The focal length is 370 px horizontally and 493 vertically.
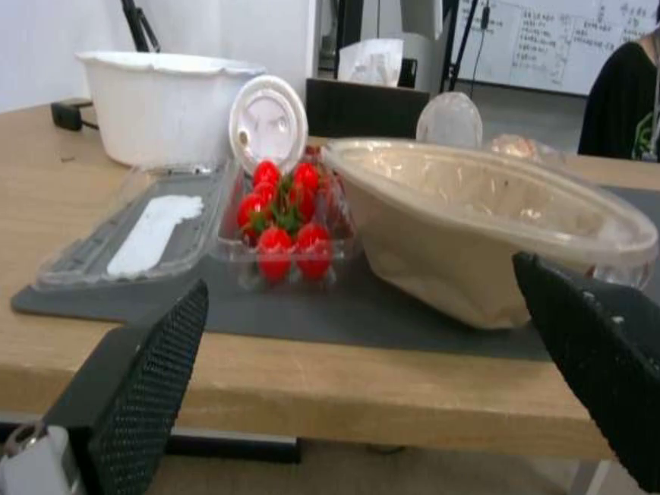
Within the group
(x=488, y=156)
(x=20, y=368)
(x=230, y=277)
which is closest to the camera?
(x=20, y=368)

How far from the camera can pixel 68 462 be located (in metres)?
0.063

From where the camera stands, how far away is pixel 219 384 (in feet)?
0.588

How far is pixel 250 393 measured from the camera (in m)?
0.179

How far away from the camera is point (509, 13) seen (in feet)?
7.584

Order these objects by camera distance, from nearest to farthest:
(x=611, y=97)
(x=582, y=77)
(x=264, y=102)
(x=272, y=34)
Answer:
(x=264, y=102) < (x=272, y=34) < (x=611, y=97) < (x=582, y=77)

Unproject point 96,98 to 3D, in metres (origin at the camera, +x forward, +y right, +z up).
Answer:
(0.416, -0.267, 0.128)

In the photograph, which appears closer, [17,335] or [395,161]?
[17,335]

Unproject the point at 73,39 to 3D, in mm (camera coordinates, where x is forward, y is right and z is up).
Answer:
(726, -513, 313)

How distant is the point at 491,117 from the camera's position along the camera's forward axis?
283.0 centimetres

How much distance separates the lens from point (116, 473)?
0.071 metres

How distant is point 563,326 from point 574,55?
115.98 inches

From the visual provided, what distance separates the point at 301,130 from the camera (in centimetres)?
41.7

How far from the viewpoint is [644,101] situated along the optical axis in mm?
1616

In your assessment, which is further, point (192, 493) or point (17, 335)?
point (192, 493)

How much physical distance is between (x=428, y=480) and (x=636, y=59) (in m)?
1.641

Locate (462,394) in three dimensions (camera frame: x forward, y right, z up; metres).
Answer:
(0.189, 0.069, -0.057)

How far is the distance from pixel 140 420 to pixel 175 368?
0.017 metres

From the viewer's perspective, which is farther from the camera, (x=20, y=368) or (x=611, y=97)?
(x=611, y=97)

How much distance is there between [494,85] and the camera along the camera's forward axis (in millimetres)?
2445

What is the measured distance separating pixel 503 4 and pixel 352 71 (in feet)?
6.912

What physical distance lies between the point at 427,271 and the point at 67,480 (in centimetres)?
19.8

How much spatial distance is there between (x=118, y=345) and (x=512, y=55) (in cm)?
278.8
